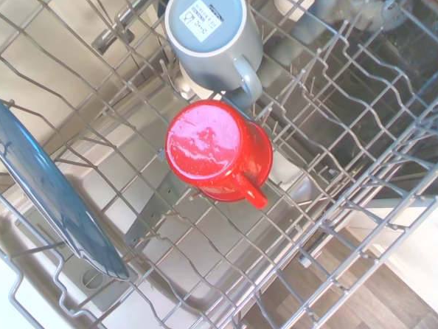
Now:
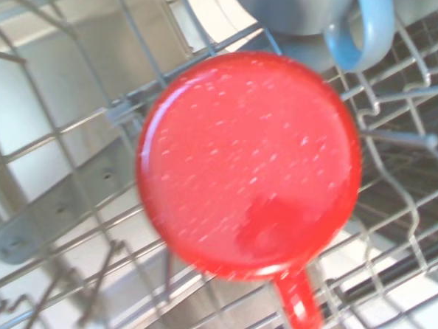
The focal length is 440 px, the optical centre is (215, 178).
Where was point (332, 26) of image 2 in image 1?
[240, 80]
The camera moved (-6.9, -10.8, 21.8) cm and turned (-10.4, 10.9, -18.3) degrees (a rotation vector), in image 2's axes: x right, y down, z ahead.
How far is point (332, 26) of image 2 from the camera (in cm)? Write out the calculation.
Same point in image 1: (240, 80)
Lens distortion: small
With the camera's turn undone = (240, 80) rotated by (10.4, -10.9, 18.3) degrees = (201, -7)
Disparity in x = 201 - 332 = -131 px
Pixels from centre = 201 - 215 = -14 px
Depth = (focal length · move right - pixels from centre · move ahead) / disparity = (440 · (-6.9) - (-14) · 21.8) / (-131) = (-3036 - (-305.2)) / (-131) = -2730.8 / (-131) = 20.8 cm
